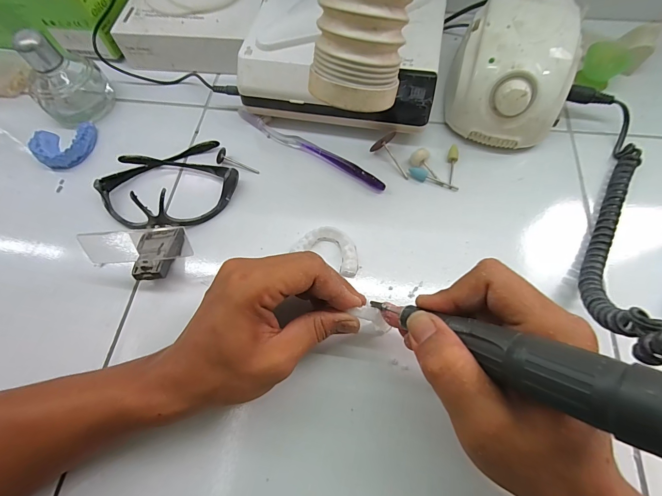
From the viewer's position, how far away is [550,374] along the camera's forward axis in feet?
0.436

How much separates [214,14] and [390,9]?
29.1 centimetres

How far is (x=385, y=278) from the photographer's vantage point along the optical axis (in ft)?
0.949

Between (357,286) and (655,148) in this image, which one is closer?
(357,286)

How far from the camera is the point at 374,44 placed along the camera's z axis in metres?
0.198

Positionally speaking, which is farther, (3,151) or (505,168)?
(3,151)

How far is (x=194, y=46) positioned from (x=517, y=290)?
424 mm

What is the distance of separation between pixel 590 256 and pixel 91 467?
0.423 meters

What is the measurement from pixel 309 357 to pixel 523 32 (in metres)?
0.340

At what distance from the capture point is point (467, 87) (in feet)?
1.036

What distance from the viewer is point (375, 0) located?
0.604 ft

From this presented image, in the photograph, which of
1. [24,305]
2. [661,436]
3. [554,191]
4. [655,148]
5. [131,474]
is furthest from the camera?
[24,305]

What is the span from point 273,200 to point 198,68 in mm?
217

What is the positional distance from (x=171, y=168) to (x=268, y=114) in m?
0.120

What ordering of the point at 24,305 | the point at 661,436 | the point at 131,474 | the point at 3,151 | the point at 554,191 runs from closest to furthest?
the point at 661,436
the point at 131,474
the point at 554,191
the point at 3,151
the point at 24,305

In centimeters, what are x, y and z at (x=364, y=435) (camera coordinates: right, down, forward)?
(2.4, 13.8, 24.2)

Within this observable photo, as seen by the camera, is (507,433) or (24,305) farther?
(24,305)

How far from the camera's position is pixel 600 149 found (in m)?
0.336

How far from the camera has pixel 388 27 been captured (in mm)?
194

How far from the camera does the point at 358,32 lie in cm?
19.3

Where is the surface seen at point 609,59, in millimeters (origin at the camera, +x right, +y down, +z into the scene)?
(308, -208, 363)

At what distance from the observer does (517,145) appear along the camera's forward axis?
324 mm

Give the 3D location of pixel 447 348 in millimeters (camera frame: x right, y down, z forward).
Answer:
(56, 48, 157)
